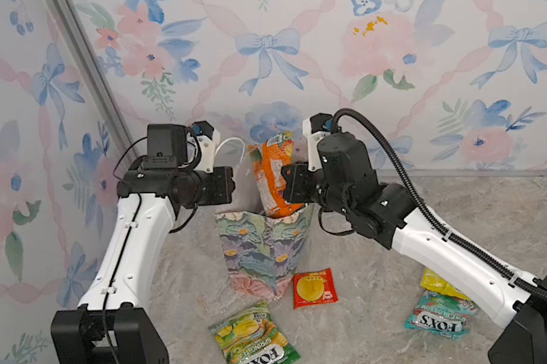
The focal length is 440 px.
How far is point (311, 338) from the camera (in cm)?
92.8
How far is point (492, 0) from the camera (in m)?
0.911
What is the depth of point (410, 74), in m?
1.041
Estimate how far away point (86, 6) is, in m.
0.910
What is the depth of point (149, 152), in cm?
65.7
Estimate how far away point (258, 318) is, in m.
0.920
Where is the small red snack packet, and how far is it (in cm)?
(312, 289), 98.9 cm
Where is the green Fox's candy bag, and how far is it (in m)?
(256, 350), 0.883 m
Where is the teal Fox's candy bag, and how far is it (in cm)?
(448, 315), 91.9 cm
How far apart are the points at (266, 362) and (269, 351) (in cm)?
2.2
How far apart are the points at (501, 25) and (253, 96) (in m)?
0.580
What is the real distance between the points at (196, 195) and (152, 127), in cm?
12.8
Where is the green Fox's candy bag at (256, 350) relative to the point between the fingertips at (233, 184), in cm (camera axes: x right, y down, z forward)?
4.4, 33.0, 1.0
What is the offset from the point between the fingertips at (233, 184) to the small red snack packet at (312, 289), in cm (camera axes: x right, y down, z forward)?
15.3, 22.5, 11.6
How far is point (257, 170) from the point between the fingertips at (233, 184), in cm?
6.1
